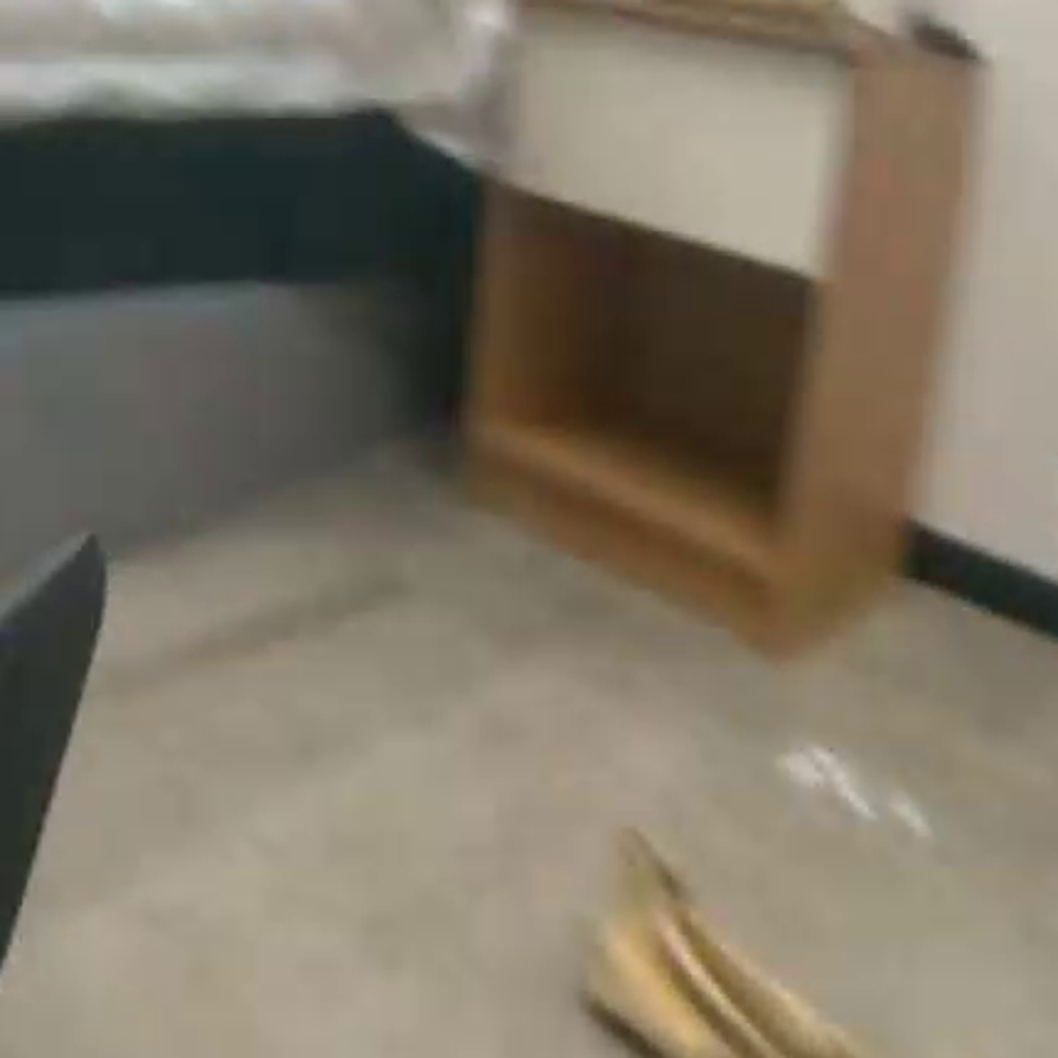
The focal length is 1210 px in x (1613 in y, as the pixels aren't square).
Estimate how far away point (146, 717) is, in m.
0.886
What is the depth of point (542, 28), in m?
1.237
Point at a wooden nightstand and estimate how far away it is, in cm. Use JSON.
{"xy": [729, 188], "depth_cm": 112.2}
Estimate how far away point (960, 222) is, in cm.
130.4
